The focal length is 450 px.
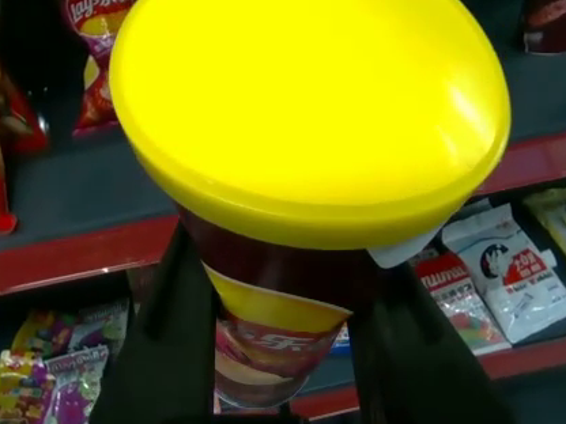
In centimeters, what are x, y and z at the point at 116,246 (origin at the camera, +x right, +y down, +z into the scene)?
(-13.9, 2.9, 35.4)

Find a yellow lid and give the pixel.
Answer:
(312, 95)

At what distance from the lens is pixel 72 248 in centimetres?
35.1

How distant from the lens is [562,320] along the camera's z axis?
721 mm

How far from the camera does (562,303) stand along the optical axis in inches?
28.62

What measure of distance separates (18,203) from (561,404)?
44.66 inches

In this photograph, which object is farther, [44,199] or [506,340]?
[506,340]

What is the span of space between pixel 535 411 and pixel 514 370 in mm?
392

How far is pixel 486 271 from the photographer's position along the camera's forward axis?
74.2 cm

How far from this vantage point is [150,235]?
0.355 m

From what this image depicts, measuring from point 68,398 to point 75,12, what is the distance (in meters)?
0.551

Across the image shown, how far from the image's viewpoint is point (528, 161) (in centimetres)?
38.2

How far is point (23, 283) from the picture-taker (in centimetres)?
35.5

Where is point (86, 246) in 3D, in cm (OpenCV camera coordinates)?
(-16.4, 2.9, 35.2)

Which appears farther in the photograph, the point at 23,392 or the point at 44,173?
the point at 23,392

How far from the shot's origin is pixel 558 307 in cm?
72.3

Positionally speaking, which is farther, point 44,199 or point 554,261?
point 554,261

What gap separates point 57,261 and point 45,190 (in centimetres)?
9.5
